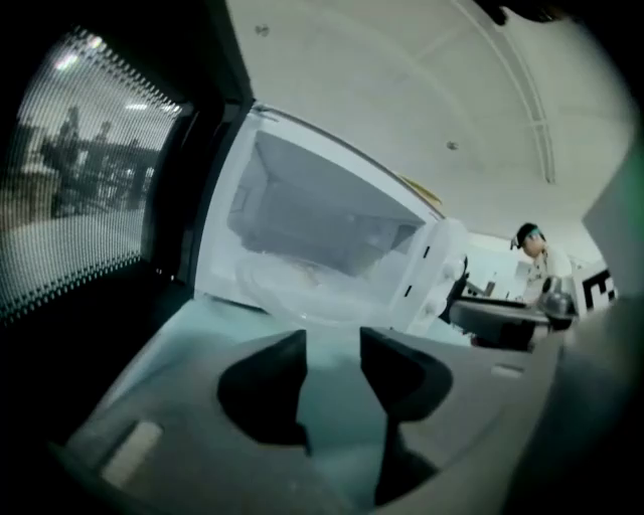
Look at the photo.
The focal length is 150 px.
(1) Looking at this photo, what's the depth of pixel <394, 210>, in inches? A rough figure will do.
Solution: 10 inches
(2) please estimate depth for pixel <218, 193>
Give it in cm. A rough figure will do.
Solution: 14 centimetres
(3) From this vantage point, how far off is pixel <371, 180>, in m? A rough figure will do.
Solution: 0.19 metres
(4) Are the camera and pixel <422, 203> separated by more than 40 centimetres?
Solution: no
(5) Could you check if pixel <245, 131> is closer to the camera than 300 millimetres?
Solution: yes
